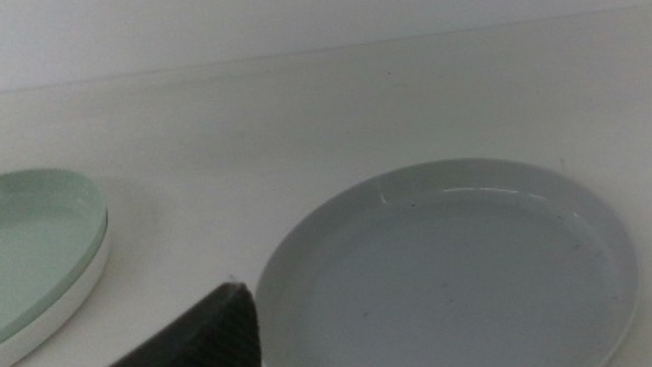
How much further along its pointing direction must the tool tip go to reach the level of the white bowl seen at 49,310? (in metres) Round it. Roughly 0.20 m.
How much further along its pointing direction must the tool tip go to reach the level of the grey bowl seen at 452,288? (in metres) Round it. Roughly 0.20 m.
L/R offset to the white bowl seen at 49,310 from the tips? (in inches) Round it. Maybe 8 in to the left.
